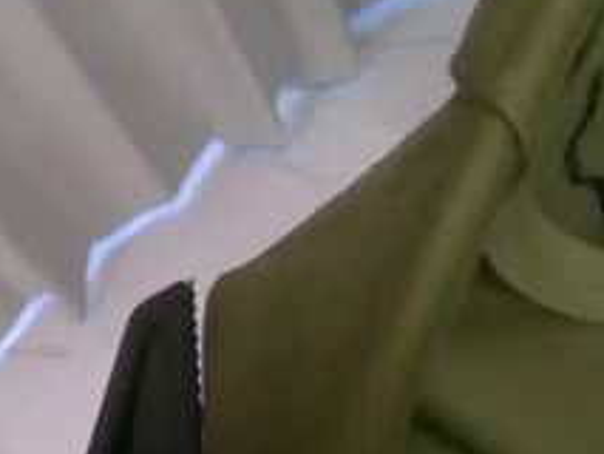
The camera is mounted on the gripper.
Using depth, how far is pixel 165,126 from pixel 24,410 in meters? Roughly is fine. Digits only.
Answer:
0.5
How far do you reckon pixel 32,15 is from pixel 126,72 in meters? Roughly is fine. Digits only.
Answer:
0.2
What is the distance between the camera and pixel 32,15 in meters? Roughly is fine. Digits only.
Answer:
1.2
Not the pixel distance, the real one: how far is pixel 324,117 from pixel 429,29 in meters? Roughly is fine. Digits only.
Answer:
0.2
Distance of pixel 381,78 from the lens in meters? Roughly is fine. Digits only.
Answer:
1.5
